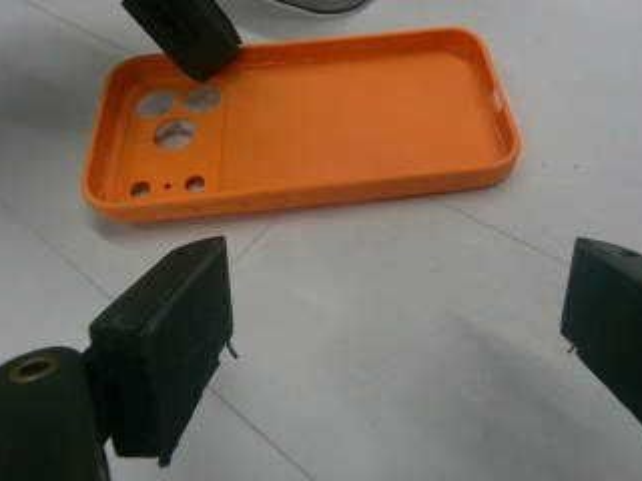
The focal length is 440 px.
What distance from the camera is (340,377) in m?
0.12

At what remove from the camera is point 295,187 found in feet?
0.49

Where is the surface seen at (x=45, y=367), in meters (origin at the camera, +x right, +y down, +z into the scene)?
(-0.039, 0.018, 0.064)

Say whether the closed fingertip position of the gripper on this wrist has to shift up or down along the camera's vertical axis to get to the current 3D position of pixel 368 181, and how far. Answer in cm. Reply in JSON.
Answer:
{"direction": "up", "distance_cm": 2.6}

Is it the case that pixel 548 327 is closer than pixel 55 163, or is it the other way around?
pixel 548 327

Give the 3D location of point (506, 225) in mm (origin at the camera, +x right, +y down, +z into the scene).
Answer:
(62, -5, 142)

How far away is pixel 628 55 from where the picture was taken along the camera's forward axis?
181mm

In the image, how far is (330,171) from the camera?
162 mm

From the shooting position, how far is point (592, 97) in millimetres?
169

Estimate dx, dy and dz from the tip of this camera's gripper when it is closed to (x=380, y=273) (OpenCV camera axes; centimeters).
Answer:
(0.1, 0.4, 2.7)

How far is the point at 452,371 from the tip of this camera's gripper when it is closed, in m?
0.04

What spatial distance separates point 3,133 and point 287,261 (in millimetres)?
154

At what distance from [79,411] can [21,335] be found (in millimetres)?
111

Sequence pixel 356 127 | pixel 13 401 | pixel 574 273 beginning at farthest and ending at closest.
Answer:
pixel 356 127 → pixel 574 273 → pixel 13 401

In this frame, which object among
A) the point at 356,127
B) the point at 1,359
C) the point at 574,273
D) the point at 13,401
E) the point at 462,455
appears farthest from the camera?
the point at 356,127

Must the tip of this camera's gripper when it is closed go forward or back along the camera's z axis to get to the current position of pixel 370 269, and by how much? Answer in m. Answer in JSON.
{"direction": "forward", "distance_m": 0.028}

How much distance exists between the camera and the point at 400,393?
117 mm

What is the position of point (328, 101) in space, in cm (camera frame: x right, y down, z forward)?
(0.3, -5.8, 18.2)

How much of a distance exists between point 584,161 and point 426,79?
7.3 centimetres

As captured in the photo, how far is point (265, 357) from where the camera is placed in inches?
5.05

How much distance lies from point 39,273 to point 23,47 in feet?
0.52

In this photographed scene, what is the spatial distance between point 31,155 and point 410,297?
0.17 meters

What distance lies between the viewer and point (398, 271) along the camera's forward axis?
0.452 ft

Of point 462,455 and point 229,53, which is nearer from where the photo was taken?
point 462,455

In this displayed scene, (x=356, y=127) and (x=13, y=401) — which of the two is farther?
(x=356, y=127)

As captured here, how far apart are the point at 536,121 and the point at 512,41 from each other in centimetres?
5.5

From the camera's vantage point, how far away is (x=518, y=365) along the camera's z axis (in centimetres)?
11.6
